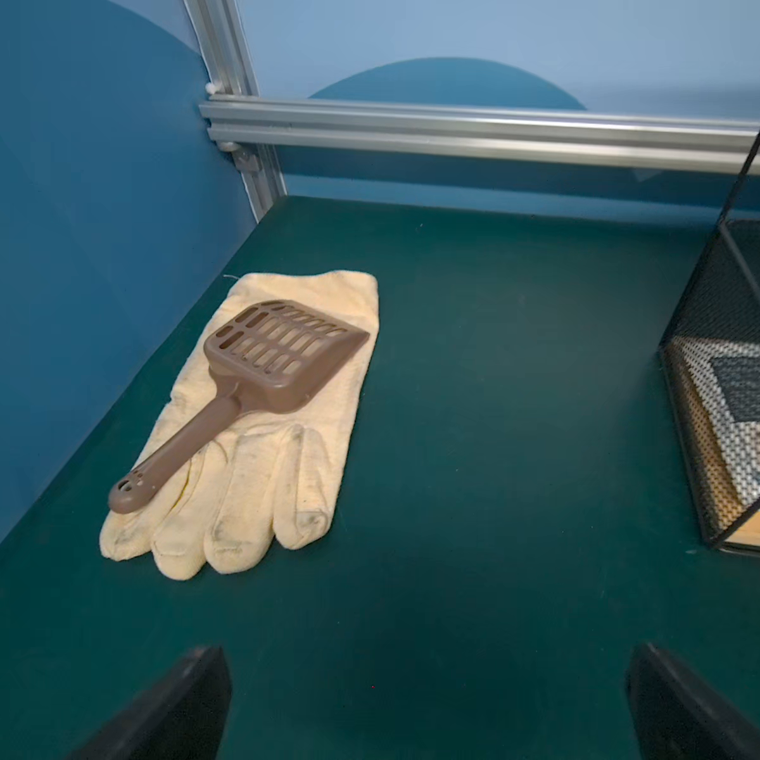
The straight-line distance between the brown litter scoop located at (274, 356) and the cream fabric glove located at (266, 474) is 76 millimeters.
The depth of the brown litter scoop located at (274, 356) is 287 millimeters.
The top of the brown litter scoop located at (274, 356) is 32 millimeters above the table.
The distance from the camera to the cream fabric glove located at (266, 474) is 256 millimeters.
